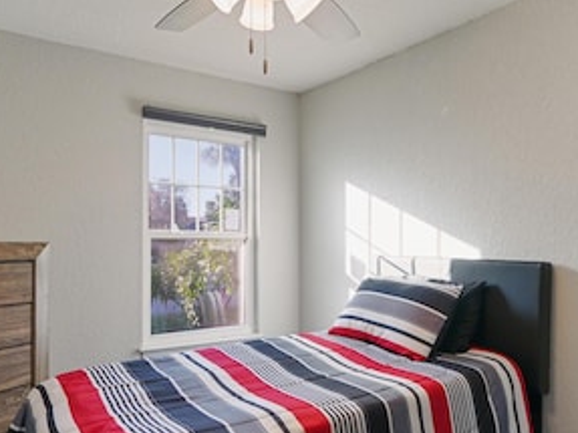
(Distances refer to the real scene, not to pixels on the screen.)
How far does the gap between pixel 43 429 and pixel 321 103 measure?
2.81 meters

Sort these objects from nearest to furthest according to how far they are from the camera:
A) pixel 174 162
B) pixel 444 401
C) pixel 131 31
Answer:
pixel 444 401 < pixel 131 31 < pixel 174 162

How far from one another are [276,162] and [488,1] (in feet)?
5.95

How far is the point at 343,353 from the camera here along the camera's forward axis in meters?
2.30

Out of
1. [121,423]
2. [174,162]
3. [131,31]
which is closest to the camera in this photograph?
[121,423]

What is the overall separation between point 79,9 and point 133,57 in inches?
25.7

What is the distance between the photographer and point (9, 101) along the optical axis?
9.10 ft

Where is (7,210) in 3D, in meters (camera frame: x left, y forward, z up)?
(1.53, 2.74, 0.03)

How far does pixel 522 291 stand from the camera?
225 cm

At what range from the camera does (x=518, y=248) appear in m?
2.36

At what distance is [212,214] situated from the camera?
354 centimetres

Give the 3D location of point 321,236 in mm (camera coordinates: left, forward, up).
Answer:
(-235, 3654, -152)

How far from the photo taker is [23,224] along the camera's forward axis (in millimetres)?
2784

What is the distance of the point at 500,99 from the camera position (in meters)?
2.47

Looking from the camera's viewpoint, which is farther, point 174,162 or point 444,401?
point 174,162

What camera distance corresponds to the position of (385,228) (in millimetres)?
3114

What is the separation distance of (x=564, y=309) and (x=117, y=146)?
258cm

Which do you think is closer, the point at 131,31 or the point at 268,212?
the point at 131,31

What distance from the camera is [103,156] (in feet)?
10.0

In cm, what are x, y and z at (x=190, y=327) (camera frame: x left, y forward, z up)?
(67, 341, -76)

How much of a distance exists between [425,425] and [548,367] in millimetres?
810

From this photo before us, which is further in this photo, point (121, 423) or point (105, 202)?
point (105, 202)

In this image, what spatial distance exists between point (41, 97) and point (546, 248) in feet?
9.05
